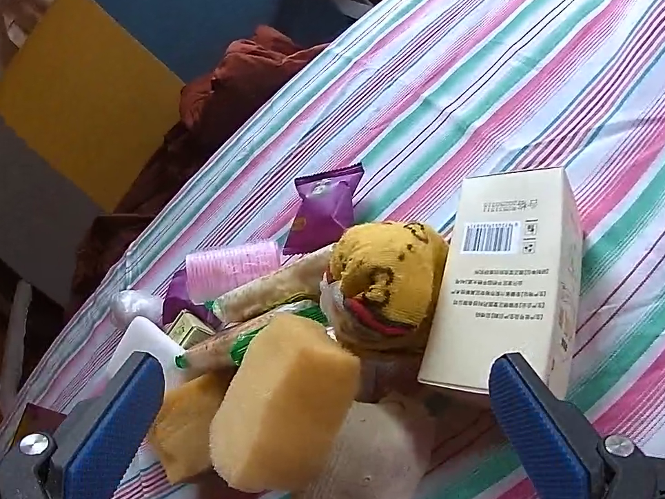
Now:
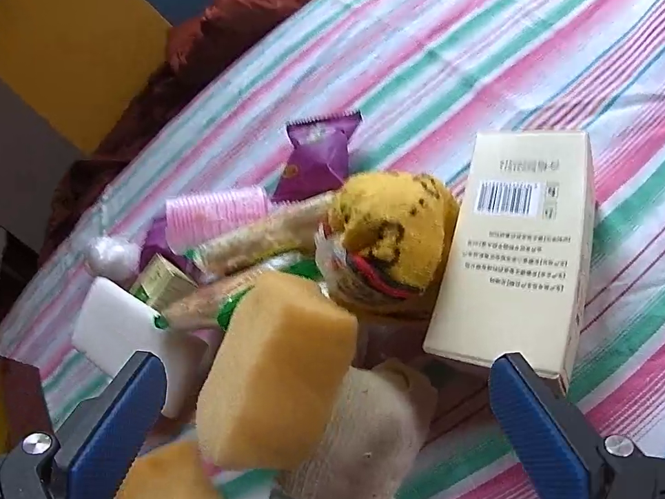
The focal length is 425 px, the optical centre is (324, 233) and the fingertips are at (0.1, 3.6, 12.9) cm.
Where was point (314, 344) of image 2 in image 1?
[318, 377]
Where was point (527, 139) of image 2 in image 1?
[507, 180]
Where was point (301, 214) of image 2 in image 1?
[308, 264]
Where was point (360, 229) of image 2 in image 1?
[354, 276]
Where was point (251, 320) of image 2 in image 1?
[262, 356]
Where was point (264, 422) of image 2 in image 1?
[274, 449]
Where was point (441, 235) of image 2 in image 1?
[430, 276]
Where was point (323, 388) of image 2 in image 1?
[326, 416]
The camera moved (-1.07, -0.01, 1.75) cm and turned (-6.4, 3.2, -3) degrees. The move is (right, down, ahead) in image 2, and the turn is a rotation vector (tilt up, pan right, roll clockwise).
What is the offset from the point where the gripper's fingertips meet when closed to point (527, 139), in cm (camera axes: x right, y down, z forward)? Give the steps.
Same point in image 1: (507, 180)
Lens distortion: too large to triangulate
Depth ≈ 15.8 cm
Right of the camera ≈ 8.4 cm
Down from the camera ≈ -3.9 cm
From the fingertips = (right, down, depth) - fingertips = (8.4, -3.9, 15.8) - (0.1, 3.6, 12.9) = (8.3, -7.5, 2.9) cm
Is that point where the fingertips would close? no
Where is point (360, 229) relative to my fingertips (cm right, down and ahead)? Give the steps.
Same point in image 1: (354, 276)
Lens distortion: small
Corrected for the turn = (354, 276) rotated by (6.4, -3.2, 3) degrees = (329, 229)
Disparity in x = 329 - 360 = -31 px
Pixels from centre = 329 - 324 = 5 px
Depth = (focal length · move right - pixels from centre · move ahead) / disparity = (425 · (-1.07) - 5 · 1.75) / (-31) = (-454.75 - 8.75) / (-31) = -463.5 / (-31) = 15.0 cm
Right of the camera = (x - centre x) · depth / focal length = (360 - 324) · 15.0 / 425 = 1.3 cm
Down from the camera = (y - centre y) · depth / focal length = (229 - 233) · 15.0 / 425 = -0.1 cm
From the fingertips = (right, down, depth) - fingertips = (1.3, -0.1, 15.0) - (0.1, 3.6, 12.9) = (1.2, -3.7, 2.1) cm
Is that point where the fingertips would close? no
